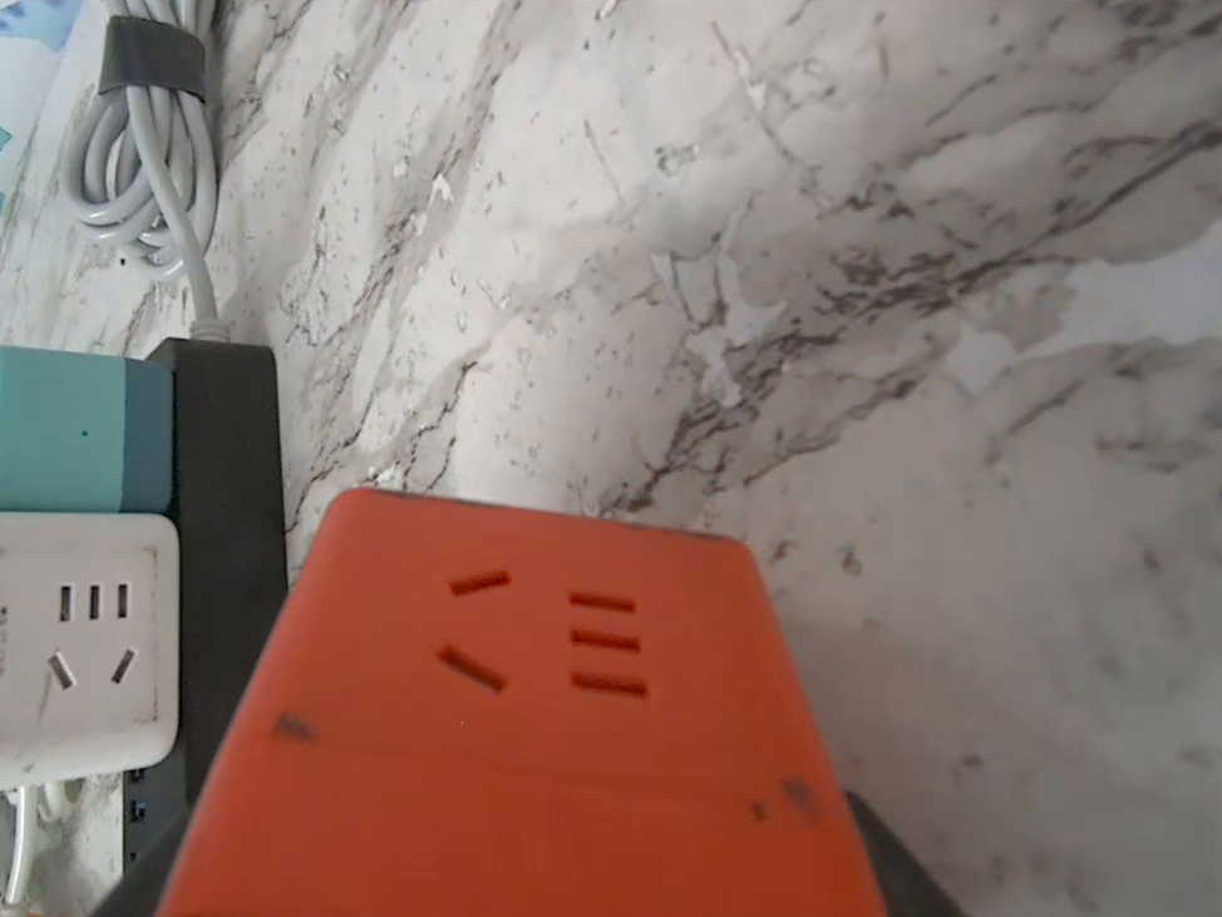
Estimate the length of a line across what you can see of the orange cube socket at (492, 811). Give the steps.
Real span ≈ 5.6 cm
Edge pixels: (196, 811), (850, 811)
Span in pixels = 850 - 196 = 654 px
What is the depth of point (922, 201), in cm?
11.8
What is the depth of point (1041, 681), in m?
0.101
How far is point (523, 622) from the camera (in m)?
0.091
